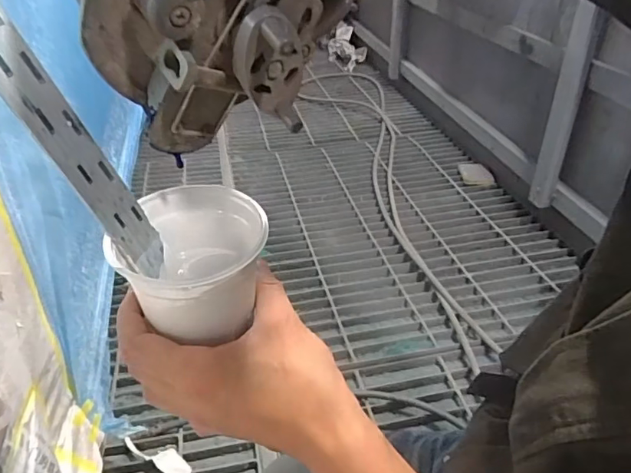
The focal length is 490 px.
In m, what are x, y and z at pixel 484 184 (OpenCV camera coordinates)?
(0.563, -0.172, 1.635)

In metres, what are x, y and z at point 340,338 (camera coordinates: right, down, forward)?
(0.056, 0.230, 1.102)

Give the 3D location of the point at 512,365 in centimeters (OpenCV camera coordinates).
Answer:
(16.3, 10.7, 40.2)

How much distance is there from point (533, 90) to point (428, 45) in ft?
2.401

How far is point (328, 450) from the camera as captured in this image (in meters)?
0.242

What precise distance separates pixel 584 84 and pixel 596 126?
0.109 metres

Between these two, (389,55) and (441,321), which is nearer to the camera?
(441,321)

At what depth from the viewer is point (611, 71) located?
111.6cm

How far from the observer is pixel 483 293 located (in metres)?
1.205

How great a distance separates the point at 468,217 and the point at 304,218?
0.501m

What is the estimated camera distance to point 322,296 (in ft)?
3.999

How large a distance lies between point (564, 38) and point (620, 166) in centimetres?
34.8

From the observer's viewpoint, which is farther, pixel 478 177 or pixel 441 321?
pixel 478 177

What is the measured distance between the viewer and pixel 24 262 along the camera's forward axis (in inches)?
21.79

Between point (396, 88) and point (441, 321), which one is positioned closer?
point (441, 321)

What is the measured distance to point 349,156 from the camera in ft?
6.098

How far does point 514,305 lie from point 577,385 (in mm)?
968

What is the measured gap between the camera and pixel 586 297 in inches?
13.01

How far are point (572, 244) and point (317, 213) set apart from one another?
2.413 ft

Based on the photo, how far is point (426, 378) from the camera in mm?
1006

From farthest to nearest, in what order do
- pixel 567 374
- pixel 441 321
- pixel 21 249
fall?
pixel 441 321, pixel 21 249, pixel 567 374

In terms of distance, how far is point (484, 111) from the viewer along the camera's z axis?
165.5 centimetres

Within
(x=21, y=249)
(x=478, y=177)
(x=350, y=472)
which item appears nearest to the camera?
(x=350, y=472)
